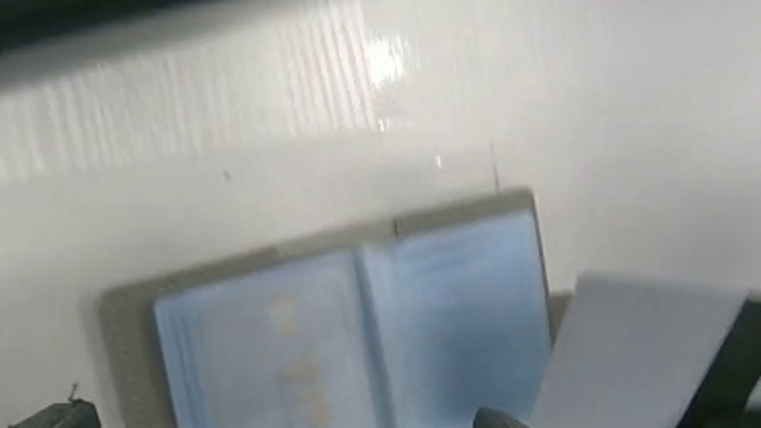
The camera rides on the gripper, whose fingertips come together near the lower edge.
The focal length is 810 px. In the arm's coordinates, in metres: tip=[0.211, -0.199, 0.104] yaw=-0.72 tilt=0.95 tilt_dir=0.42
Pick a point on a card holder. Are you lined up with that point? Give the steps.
Card holder: pixel (383, 247)
Spot straight below the gripper: (127, 368)
Error right in the image ≈ 0.086 m
Error up in the image ≈ 0.037 m
Image right, in the arm's axes = (cos(yaw), sin(yaw)) = (cos(-0.72), sin(-0.72)) = (0.752, -0.659)
Image up, in the arm's axes = (-sin(yaw), cos(yaw)) = (0.659, 0.752)
Move = error right × image right + error up × image up = 0.086 × (0.752, -0.659) + 0.037 × (0.659, 0.752) = (0.089, -0.029) m
Goal = tip + move = (0.211, -0.199) + (0.089, -0.029) = (0.300, -0.228) m
Length of the move = √(0.089² + (-0.029)²) = 0.094 m
Lined up (within 0.02 m)? 0.094 ≥ 0.02, so no
